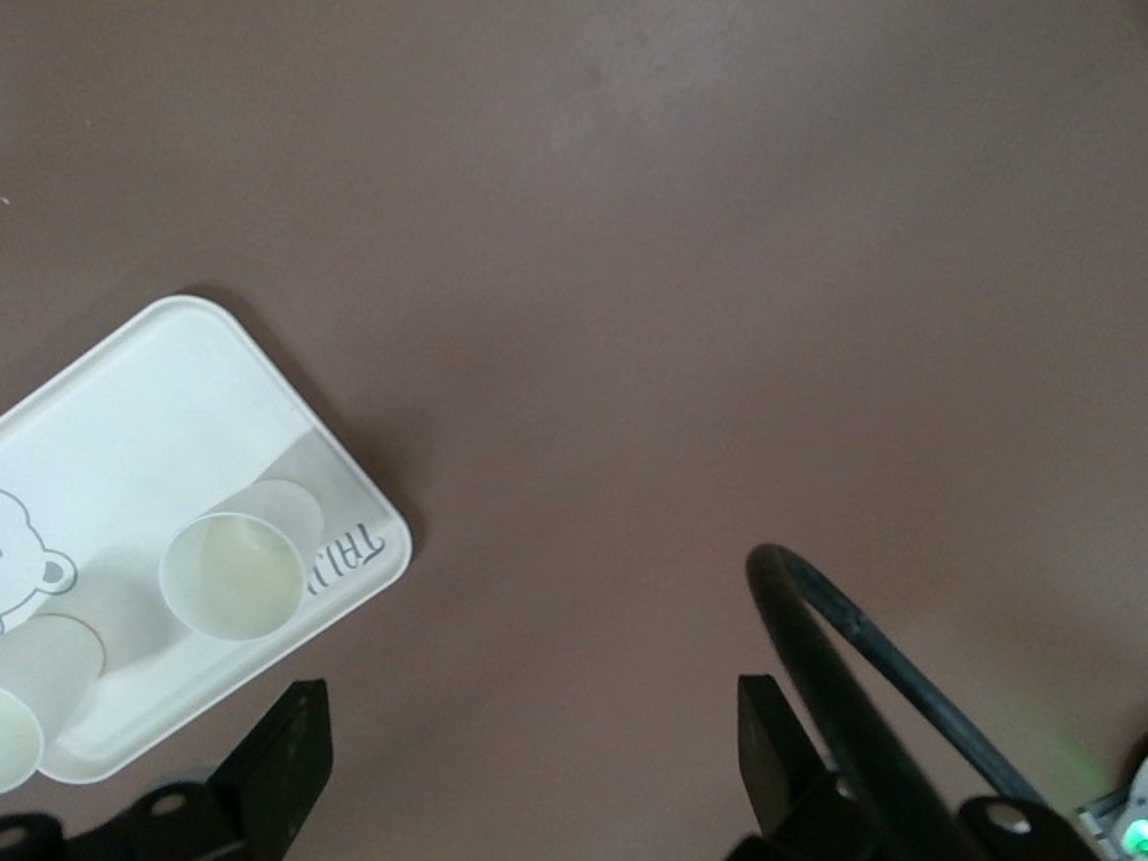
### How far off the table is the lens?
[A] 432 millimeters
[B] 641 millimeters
A

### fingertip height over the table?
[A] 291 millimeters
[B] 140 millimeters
A

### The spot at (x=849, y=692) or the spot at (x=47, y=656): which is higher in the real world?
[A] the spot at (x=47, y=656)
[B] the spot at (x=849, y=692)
B

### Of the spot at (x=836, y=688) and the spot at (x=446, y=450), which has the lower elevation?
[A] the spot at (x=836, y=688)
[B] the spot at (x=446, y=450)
B

